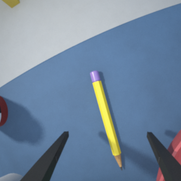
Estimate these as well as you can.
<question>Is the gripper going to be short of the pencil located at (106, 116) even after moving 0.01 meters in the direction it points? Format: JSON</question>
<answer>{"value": true}</answer>
